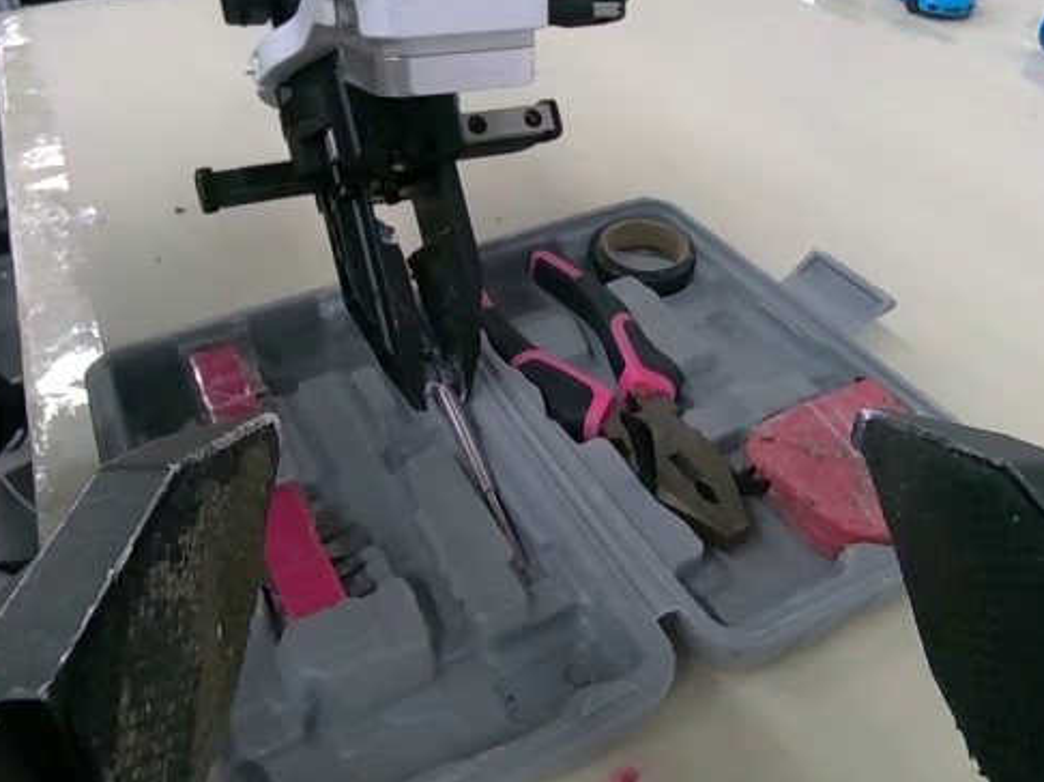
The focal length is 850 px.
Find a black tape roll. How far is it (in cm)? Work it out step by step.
Position in the image: (643, 256)
Endpoints: (590, 240), (695, 264)
Apparent span = sqrt((695 - 590)**2 + (264 - 240)**2) = 108 px
Actual span ~ 4.4 cm
Depth = focal length * actual span / apparent span = 850 * 4.4 / 108 = 34.6 cm
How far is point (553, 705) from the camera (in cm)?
20.9
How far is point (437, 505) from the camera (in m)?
0.251
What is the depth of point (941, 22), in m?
0.612
